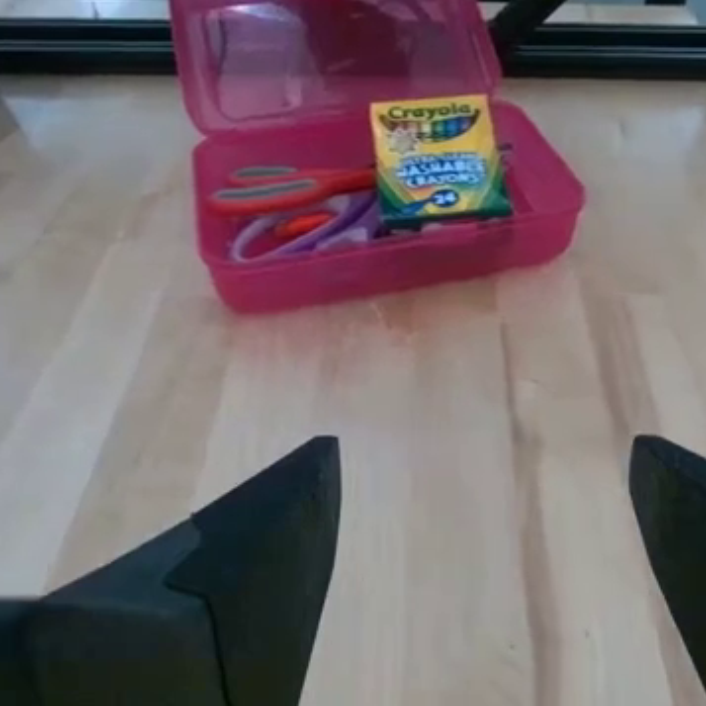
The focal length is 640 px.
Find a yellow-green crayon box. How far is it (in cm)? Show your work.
Location: (436, 161)
Opposite edges: (376, 166), (498, 152)
Span in the image = √((498 − 376)² + (166 − 152)²) = 123 px
Actual span ≈ 7.0 cm
Depth = focal length × actual span ÷ span in the image = 640 × 7.0 ÷ 123 = 36.4 cm
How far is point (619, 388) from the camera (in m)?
0.314
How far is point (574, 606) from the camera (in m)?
0.242
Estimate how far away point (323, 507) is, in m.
0.093
